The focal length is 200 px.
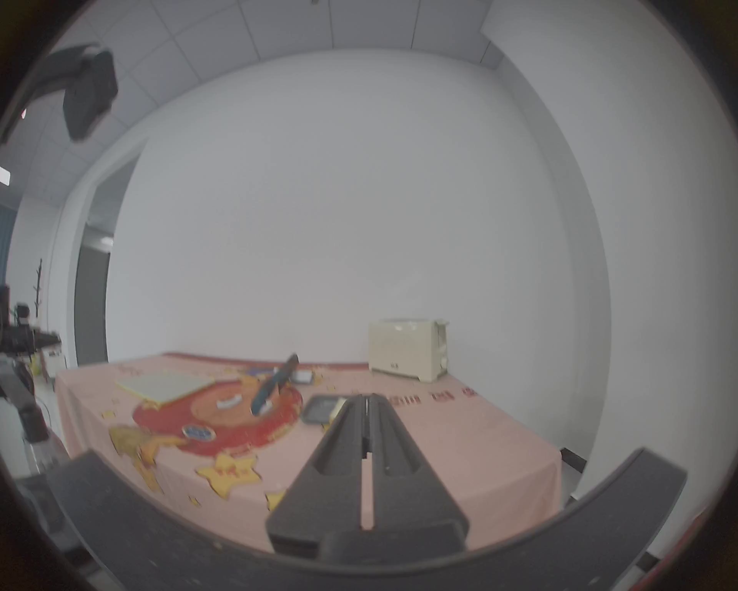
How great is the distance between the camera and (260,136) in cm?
69.4

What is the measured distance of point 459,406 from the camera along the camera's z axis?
0.261 m

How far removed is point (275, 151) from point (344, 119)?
33.8cm

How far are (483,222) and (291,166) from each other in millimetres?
819

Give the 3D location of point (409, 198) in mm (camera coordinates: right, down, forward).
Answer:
(155, -368, 708)

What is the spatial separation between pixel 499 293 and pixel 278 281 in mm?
849

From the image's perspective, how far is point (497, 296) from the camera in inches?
28.07

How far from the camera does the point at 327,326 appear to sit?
2.252 feet

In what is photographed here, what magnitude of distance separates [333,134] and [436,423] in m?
1.008

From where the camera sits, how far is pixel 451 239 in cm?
70.8

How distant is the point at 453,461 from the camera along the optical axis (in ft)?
0.496

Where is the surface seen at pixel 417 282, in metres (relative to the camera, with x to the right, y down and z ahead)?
(0.176, -0.044, 0.703)

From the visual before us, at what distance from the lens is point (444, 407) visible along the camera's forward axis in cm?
26.0

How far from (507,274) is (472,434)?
2.395 ft

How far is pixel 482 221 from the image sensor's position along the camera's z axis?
71.9 cm

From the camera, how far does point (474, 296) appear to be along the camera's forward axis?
2.317 ft

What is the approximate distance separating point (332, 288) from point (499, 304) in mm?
655

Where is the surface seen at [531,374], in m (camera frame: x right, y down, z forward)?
(0.746, 0.365, 0.714)
